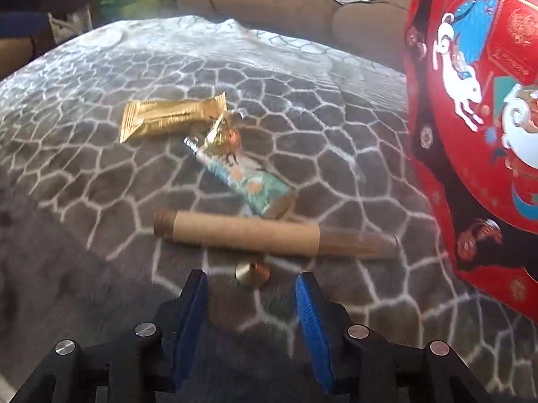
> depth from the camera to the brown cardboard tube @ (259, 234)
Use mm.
133mm
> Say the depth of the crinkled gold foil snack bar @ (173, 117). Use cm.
18.7cm
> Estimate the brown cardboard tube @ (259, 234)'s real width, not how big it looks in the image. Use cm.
1.7cm
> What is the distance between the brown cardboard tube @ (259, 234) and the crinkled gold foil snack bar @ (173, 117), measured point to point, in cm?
11.1cm
